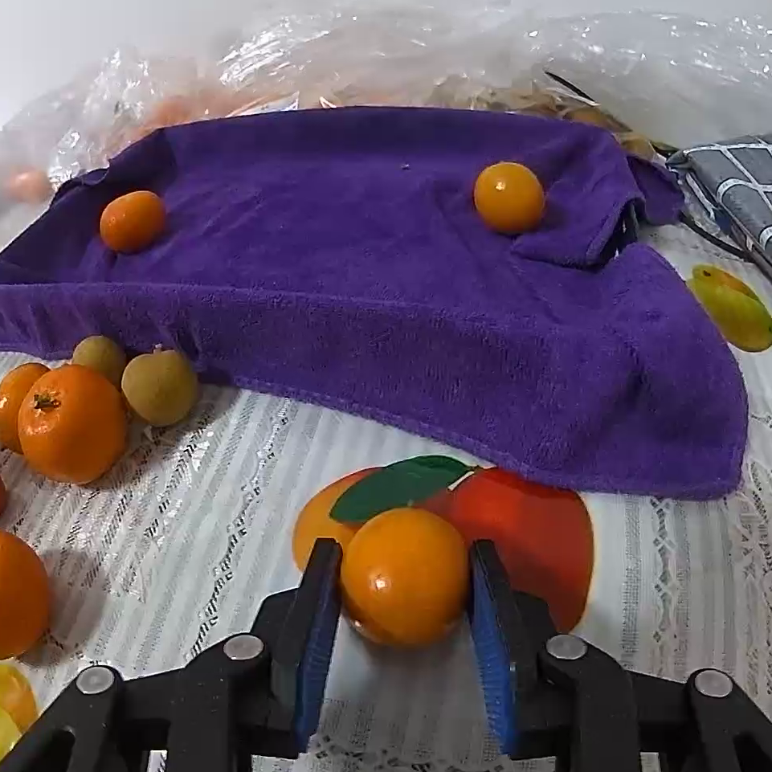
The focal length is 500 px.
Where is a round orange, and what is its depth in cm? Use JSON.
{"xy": [405, 575], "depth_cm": 9.9}
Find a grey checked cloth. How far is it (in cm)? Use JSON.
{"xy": [766, 173], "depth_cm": 20.3}
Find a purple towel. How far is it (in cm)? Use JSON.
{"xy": [324, 259], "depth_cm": 21.1}
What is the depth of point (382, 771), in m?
0.095
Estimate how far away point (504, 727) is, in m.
0.065
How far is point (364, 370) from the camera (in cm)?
15.0
